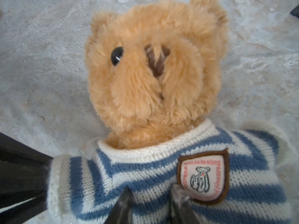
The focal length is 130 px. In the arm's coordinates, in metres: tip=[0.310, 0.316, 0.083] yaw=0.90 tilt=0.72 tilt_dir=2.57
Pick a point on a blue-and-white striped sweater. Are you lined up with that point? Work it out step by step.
Blue-and-white striped sweater: at (151, 168)
Spot straight below the gripper: (146, 192)
Gap right in the picture ≈ 0.004 m
Gap up in the picture ≈ 0.017 m
Picture right, in the arm's axes = (cos(yaw), sin(yaw)) = (cos(0.90), sin(0.90)) = (0.622, 0.783)
Picture up, in the arm's axes = (-sin(yaw), cos(yaw)) = (-0.783, 0.622)
Move = gap right × picture right + gap up × picture up = 0.004 × (0.622, 0.783) + 0.017 × (-0.783, 0.622) = (-0.011, 0.014) m
New position = tip + move = (0.310, 0.316) + (-0.011, 0.014) = (0.299, 0.330) m
Length of the move = √((-0.011)² + 0.014²) = 0.018 m
Lined up (within 0.02 m)? 0.018 < 0.02, so yes
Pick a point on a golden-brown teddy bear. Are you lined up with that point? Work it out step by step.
Golden-brown teddy bear: at (151, 67)
Spot straight below the gripper: (146, 192)
Gap right in the picture ≈ 0.005 m
Gap up in the picture ≈ 0.076 m
Picture right, in the arm's axes = (cos(yaw), sin(yaw)) = (cos(0.90), sin(0.90)) = (0.622, 0.783)
Picture up, in the arm's axes = (-sin(yaw), cos(yaw)) = (-0.783, 0.622)
Move = gap right × picture right + gap up × picture up = 0.005 × (0.622, 0.783) + 0.076 × (-0.783, 0.622) = (-0.056, 0.051) m
New position = tip + move = (0.310, 0.316) + (-0.056, 0.051) = (0.254, 0.367) m
Length of the move = √((-0.056)² + 0.051²) = 0.076 m
Lined up (within 0.02 m)? 0.076 ≥ 0.02, so no
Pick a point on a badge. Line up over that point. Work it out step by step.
Badge: at (203, 176)
Spot straight below the gripper: (146, 192)
Gap right in the picture ≈ 0.037 m
Gap up in the picture ≈ 0.013 m
Picture right, in the arm's axes = (cos(yaw), sin(yaw)) = (cos(0.90), sin(0.90)) = (0.622, 0.783)
Picture up, in the arm's axes = (-sin(yaw), cos(yaw)) = (-0.783, 0.622)
Move = gap right × picture right + gap up × picture up = 0.037 × (0.622, 0.783) + 0.013 × (-0.783, 0.622) = (0.013, 0.037) m
New position = tip + move = (0.310, 0.316) + (0.013, 0.037) = (0.323, 0.353) m
Length of the move = √(0.013² + 0.037²) = 0.039 m
Lined up to begin with (within 0.02 m)? 0.039 ≥ 0.02, so no
